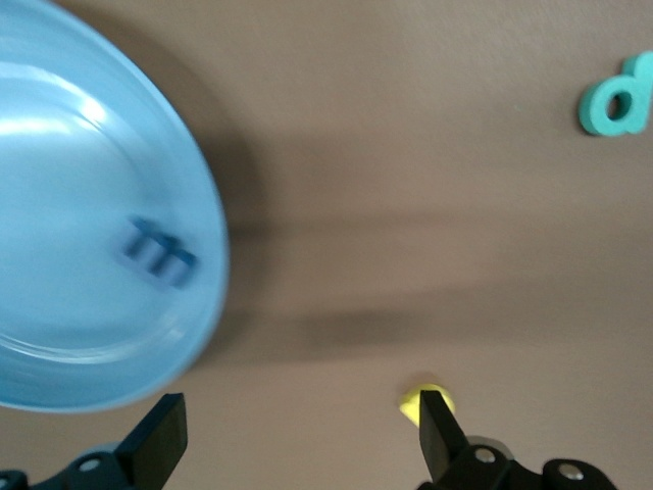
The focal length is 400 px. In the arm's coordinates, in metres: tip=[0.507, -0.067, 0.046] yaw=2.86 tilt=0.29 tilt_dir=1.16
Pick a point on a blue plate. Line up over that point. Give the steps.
Blue plate: at (114, 235)
Spot straight below the gripper: (314, 325)
Error right in the picture ~ -0.097 m
Error up in the picture ~ 0.056 m
Picture right, in the arm's axes = (cos(yaw), sin(yaw)) = (cos(2.86), sin(2.86)) = (-0.961, 0.278)
Picture up, in the arm's axes = (-sin(yaw), cos(yaw)) = (-0.278, -0.961)
Move = error right * picture right + error up * picture up = -0.097 * (-0.961, 0.278) + 0.056 * (-0.278, -0.961) = (0.078, -0.081) m
Target = tip + move = (0.507, -0.067) + (0.078, -0.081) = (0.585, -0.148) m
Length of the move = sqrt(0.078**2 + (-0.081)**2) = 0.112 m
Lined up before the move (within 0.02 m)? 0.112 >= 0.02, so no
